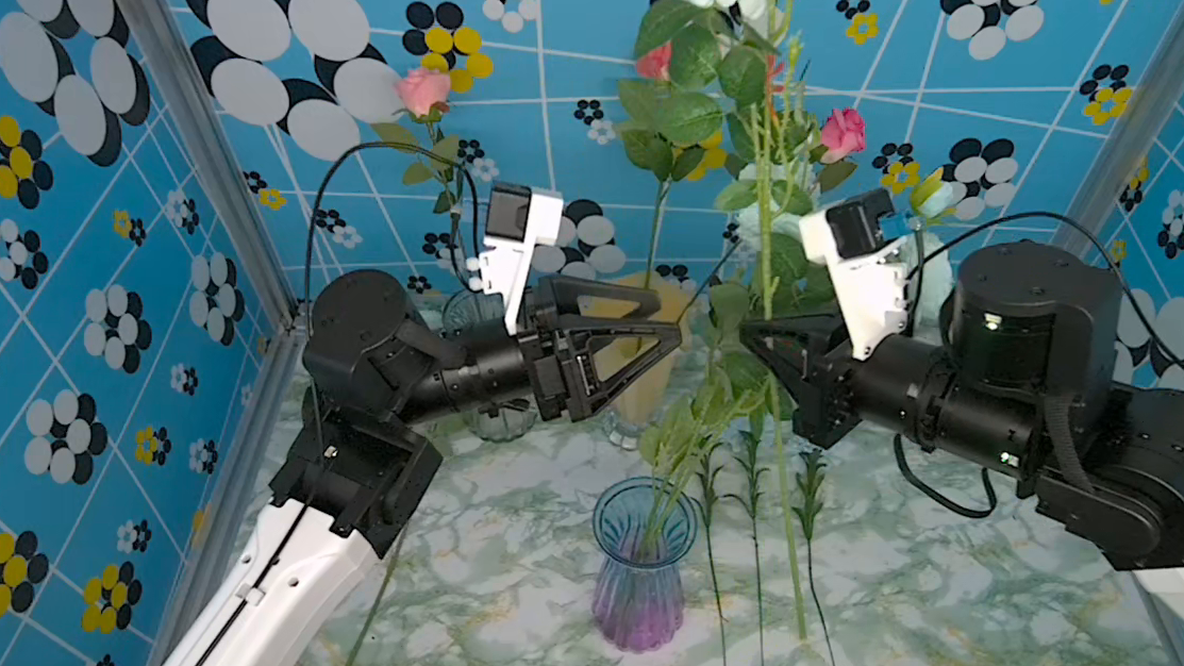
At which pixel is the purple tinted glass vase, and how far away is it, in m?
(647, 527), 0.780 m
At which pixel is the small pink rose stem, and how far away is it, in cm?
(844, 132), 78.8 cm
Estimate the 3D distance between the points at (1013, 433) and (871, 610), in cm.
57.6
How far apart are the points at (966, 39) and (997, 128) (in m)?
0.143
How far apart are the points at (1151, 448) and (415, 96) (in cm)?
77.4
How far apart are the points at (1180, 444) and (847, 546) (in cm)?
62.6
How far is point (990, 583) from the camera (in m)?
0.941
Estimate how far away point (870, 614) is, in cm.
91.8
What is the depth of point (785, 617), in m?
0.915
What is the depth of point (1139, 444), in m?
0.376
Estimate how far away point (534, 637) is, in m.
0.901
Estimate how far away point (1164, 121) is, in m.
0.977
